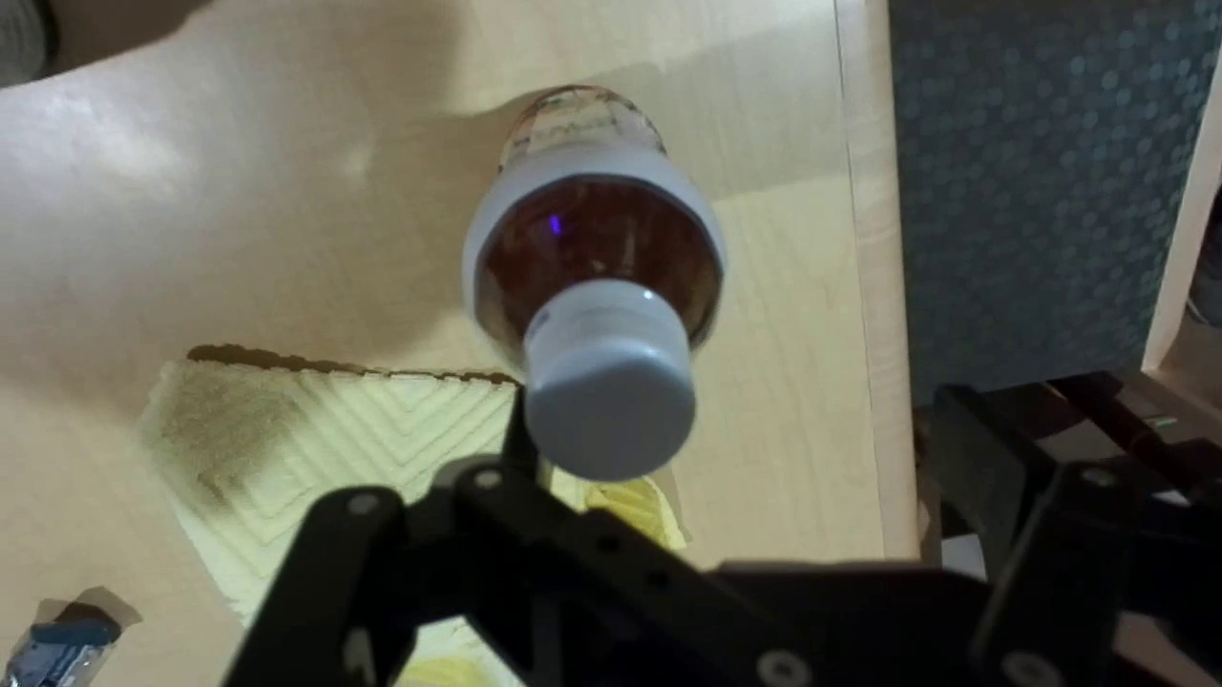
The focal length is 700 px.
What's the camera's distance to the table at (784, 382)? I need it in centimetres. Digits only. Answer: 36.9
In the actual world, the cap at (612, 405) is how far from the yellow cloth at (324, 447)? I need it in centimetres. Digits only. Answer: 25.0
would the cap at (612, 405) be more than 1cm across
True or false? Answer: True
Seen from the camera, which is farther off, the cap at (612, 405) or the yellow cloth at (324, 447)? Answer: yellow cloth
